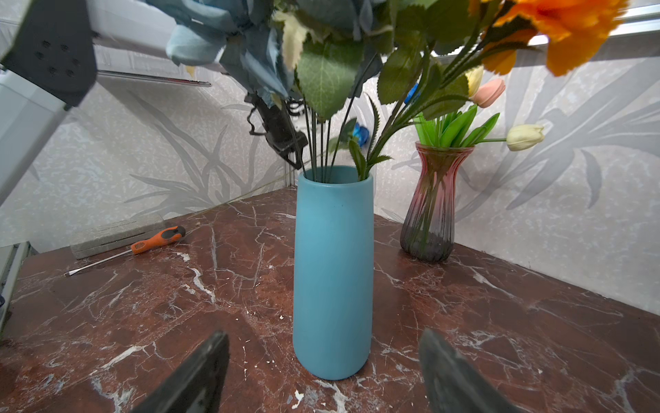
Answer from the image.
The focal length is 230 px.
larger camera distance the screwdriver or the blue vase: the screwdriver
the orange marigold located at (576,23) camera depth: 9.6 centimetres
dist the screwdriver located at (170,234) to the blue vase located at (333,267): 45.9 centimetres
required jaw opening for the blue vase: 8.2 centimetres
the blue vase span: 22.5 centimetres
